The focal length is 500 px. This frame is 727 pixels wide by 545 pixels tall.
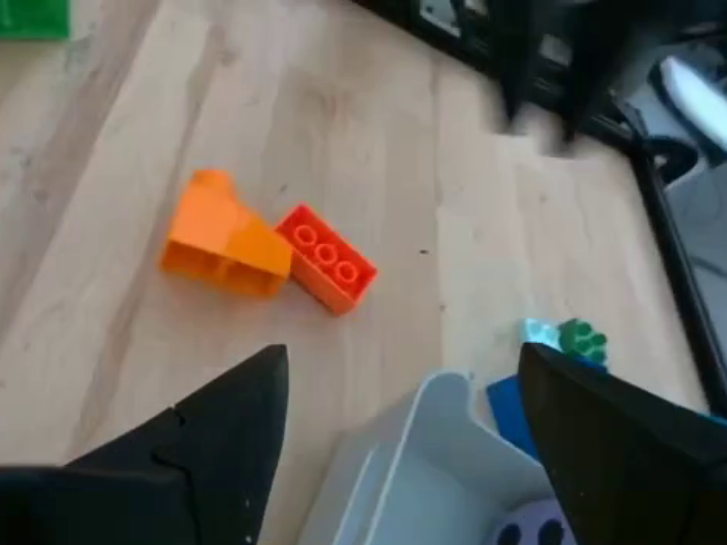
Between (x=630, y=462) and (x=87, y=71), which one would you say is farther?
(x=87, y=71)

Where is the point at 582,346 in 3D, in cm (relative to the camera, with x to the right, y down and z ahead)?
(16.4, 5.5, 37.5)

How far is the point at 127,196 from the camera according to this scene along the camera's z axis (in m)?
0.27

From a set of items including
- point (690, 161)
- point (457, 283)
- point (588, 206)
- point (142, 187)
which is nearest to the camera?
point (142, 187)

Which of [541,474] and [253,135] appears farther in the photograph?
[253,135]

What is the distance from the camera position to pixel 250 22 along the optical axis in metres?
0.39

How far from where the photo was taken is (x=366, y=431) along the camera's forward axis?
0.787 feet

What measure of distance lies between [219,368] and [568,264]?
0.33 meters

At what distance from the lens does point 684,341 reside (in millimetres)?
496

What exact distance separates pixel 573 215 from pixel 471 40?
8.10 inches

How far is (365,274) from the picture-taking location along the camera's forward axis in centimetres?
30.3

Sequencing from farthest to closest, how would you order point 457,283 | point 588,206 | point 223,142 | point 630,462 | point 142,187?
point 588,206
point 457,283
point 223,142
point 142,187
point 630,462

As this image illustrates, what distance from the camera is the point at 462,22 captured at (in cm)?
51.2

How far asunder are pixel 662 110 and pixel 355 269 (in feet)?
6.29

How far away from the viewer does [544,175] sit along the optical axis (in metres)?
0.50

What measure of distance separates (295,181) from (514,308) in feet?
0.63

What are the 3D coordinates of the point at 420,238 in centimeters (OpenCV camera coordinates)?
(4.2, -2.5, 37.2)

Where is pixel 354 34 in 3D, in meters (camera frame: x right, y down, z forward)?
(-0.008, -0.213, 0.448)

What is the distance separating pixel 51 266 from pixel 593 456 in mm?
244

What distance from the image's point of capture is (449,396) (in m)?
0.23

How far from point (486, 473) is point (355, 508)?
0.10 meters

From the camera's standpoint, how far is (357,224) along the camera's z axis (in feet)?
1.14

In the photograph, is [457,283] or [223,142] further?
[457,283]
